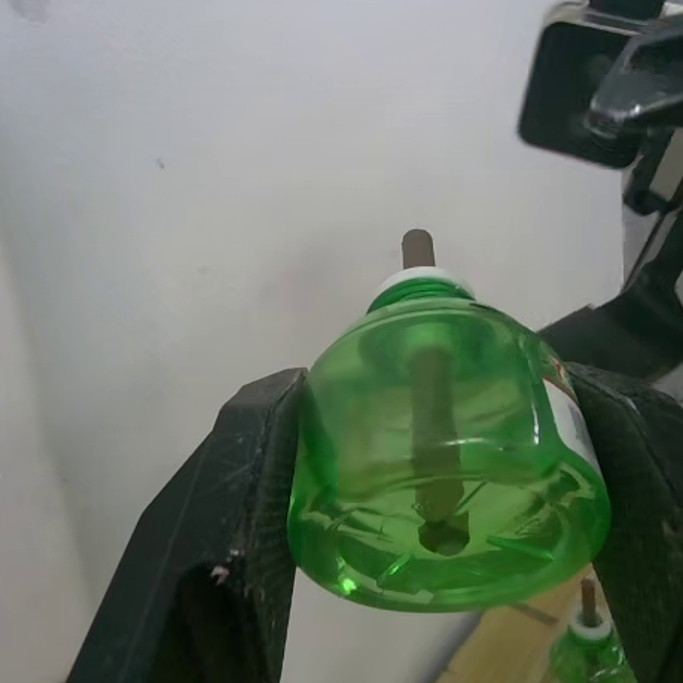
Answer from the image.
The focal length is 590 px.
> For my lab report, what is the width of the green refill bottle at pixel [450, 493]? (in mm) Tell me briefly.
Something like 46 millimeters.
